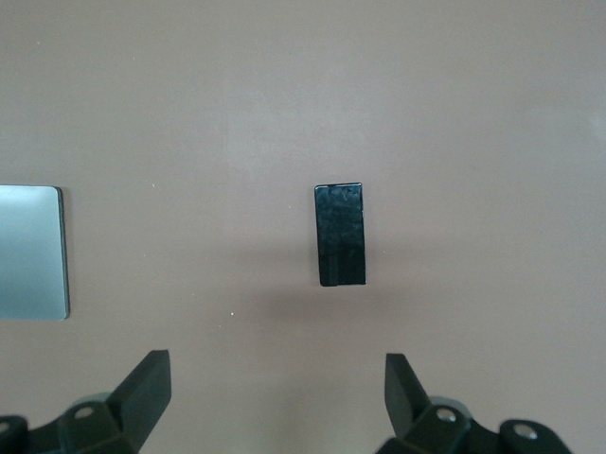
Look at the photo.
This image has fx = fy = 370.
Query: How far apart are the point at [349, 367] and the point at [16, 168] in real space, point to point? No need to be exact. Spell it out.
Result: sixty-one centimetres
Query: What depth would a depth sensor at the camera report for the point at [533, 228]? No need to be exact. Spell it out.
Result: fifty-six centimetres
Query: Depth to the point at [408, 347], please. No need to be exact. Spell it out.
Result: fifty-nine centimetres
